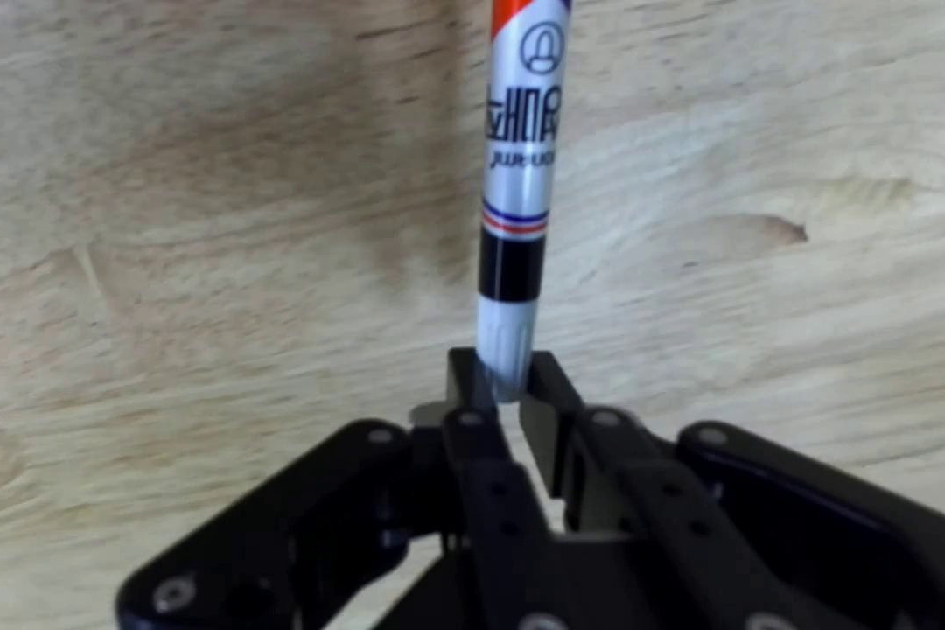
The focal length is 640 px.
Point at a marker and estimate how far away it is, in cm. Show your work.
Location: (531, 121)
Opposite edges: (483, 197), (550, 201)
Size in the image = √((550 − 483)² + (201 − 197)²) = 67 px
True size ≈ 1.4 cm
Depth = focal length × true size / size in the image = 640 × 1.4 / 67 = 13.4 cm
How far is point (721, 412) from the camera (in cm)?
23.5
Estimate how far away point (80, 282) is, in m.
0.202
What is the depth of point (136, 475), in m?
0.237
